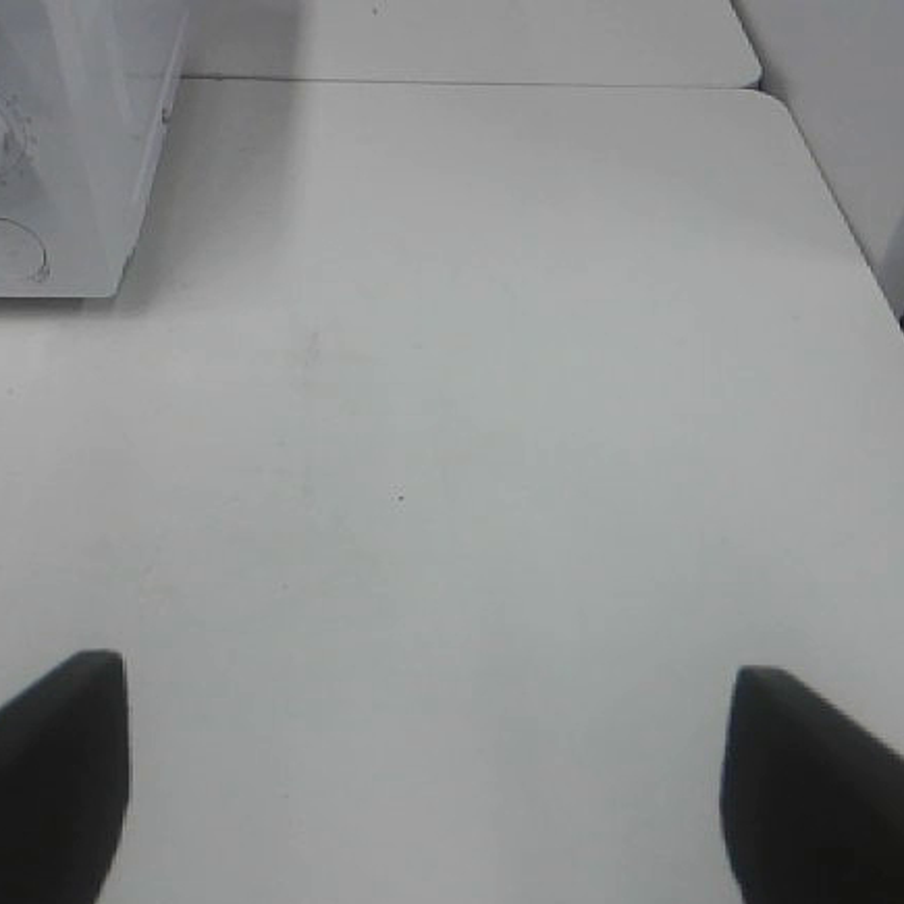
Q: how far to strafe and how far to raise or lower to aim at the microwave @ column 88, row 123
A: It needs 0.142 meters to the left and 0.047 meters up.
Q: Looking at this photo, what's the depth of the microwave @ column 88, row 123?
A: Depth: 0.446 meters.
